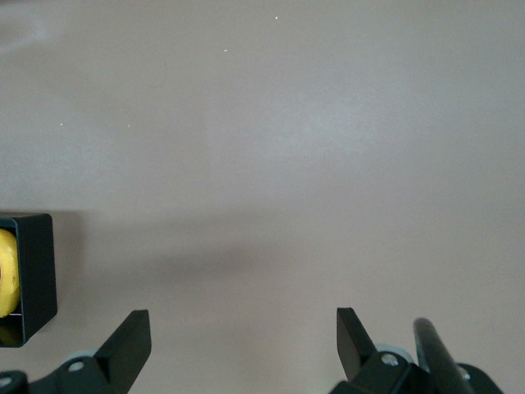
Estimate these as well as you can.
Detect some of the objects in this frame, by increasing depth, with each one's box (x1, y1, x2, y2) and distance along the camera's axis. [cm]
yellow banana: [0, 229, 20, 318]; 56.6 cm
black box: [0, 214, 57, 347]; 61.0 cm

